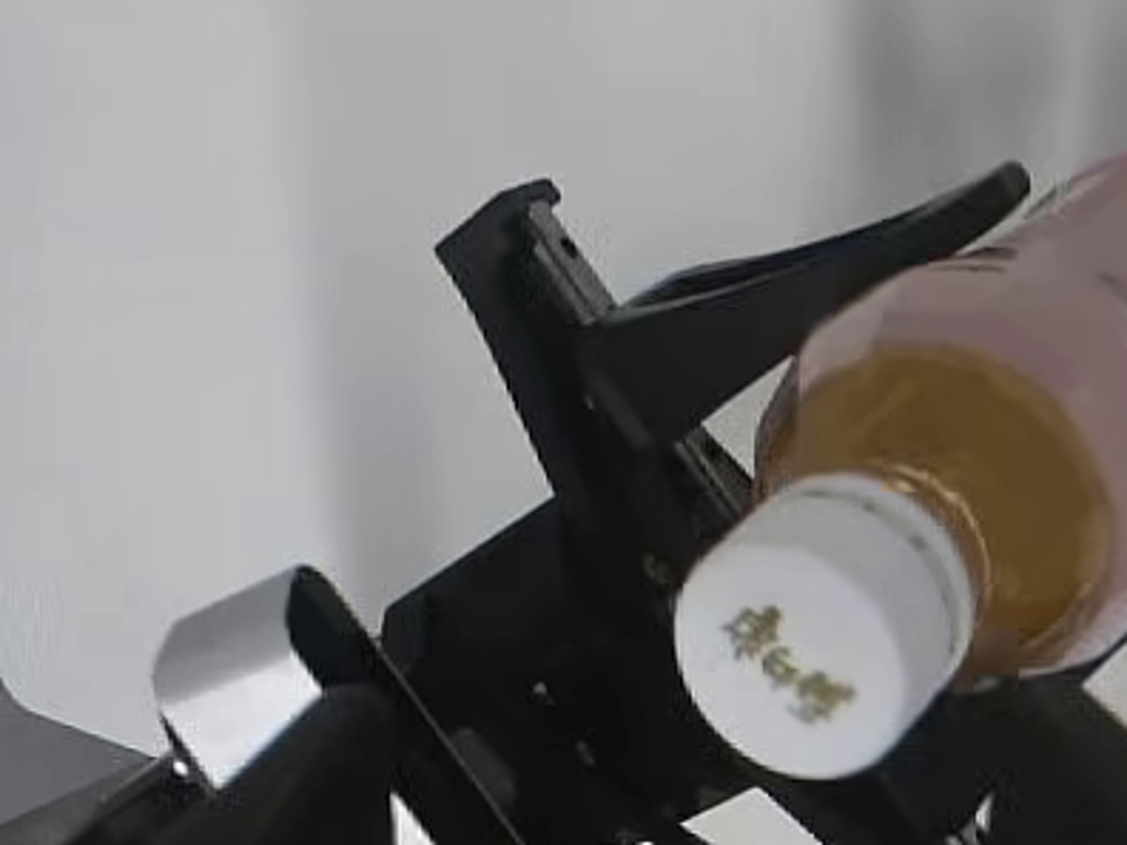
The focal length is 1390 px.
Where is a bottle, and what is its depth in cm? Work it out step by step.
Location: (1074, 411)
Edges: (893, 280), (1103, 655)
Span in the image = sqrt((1103 - 893)^2 + (655 - 280)^2) = 430 px
True span: about 5.2 cm
Distance from the camera = focal length * true span / span in the image = 1390 * 5.2 / 430 = 16.8 cm
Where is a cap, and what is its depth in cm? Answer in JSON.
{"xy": [818, 630], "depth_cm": 12.8}
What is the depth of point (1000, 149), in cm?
35.6
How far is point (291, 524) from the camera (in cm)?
56.9
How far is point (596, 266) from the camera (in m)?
0.438
